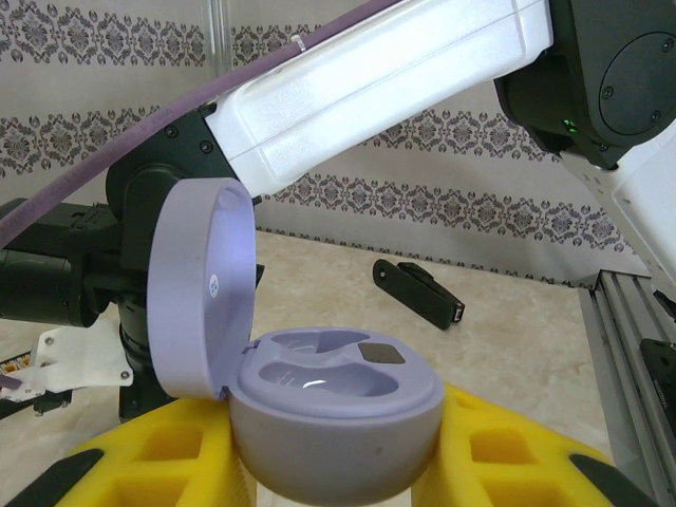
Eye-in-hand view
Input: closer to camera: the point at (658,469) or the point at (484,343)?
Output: point at (658,469)
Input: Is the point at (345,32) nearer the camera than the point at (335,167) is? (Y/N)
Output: Y
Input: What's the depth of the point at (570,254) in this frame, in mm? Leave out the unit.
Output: 688
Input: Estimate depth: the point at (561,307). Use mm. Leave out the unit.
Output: 569
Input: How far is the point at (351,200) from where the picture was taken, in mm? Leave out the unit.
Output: 822
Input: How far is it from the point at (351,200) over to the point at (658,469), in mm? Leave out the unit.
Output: 606
